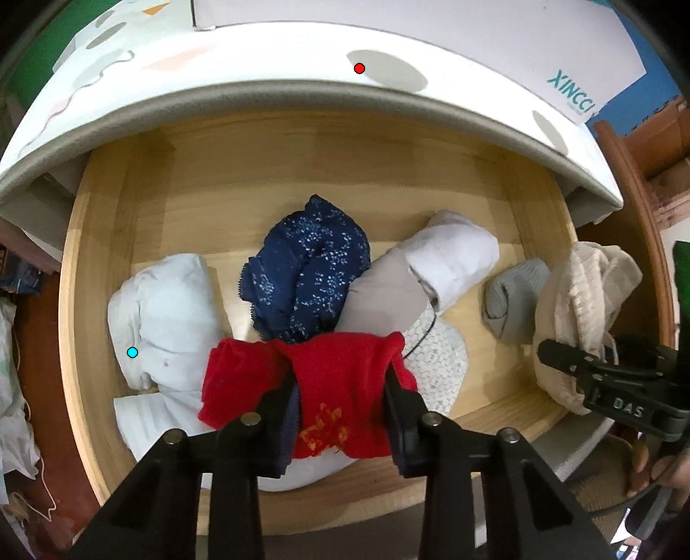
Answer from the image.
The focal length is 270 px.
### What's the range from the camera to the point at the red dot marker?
About 0.066 metres.

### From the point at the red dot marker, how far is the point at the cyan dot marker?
~0.186 metres

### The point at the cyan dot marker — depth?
0.124 metres, roughly.

